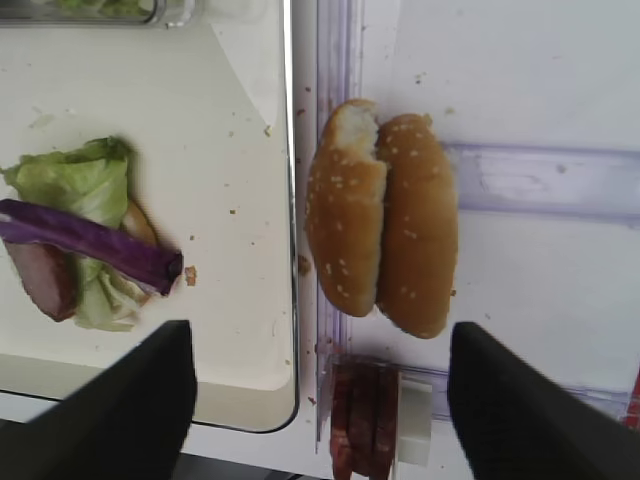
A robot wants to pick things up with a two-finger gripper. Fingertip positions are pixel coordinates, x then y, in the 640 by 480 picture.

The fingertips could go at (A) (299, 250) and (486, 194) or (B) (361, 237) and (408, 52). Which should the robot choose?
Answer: A

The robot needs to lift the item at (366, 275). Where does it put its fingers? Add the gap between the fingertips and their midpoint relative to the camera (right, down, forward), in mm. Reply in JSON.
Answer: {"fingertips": [[280, 210], [486, 229]], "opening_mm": 77, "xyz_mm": [21, -2, 182]}

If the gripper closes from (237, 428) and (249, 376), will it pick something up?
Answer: Yes

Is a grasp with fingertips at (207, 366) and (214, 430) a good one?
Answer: Yes

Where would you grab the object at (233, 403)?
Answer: [[217, 432], [243, 368]]

